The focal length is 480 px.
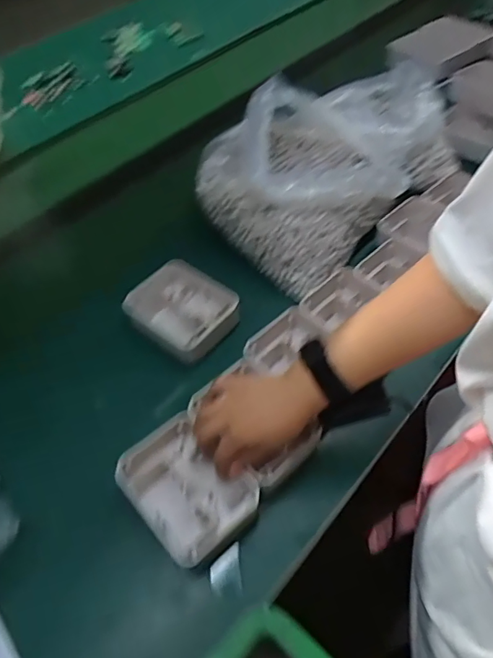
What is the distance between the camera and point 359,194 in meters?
0.664

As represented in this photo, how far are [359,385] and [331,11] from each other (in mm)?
1362

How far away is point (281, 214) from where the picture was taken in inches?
25.19

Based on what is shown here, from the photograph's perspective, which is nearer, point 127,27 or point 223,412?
point 223,412

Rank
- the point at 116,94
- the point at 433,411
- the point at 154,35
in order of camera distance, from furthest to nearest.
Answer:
1. the point at 154,35
2. the point at 116,94
3. the point at 433,411

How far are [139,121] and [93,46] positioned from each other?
28.4cm

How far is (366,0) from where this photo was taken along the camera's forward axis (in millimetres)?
1468

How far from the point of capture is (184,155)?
2.921ft

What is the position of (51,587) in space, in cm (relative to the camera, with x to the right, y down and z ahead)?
(-20.6, 27.2, 50.5)

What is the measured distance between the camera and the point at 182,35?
115.1 centimetres

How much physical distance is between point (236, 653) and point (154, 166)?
77.7 centimetres

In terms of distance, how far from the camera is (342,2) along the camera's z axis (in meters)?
1.400

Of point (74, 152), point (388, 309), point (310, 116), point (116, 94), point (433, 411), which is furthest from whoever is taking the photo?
point (116, 94)

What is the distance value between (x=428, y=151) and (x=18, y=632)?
0.835 metres

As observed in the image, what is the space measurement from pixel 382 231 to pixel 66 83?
2.631 ft

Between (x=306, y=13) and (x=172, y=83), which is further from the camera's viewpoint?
(x=306, y=13)

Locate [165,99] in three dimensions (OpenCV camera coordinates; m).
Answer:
(-0.187, -0.526, 1.098)

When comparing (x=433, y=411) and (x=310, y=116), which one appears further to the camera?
(x=310, y=116)

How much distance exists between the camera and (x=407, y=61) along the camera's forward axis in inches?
34.72

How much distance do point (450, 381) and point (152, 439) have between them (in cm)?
35.8

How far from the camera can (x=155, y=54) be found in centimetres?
111.9

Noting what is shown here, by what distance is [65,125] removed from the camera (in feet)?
3.245

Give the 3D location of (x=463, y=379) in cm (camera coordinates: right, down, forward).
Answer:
(16.3, 3.8, 36.0)
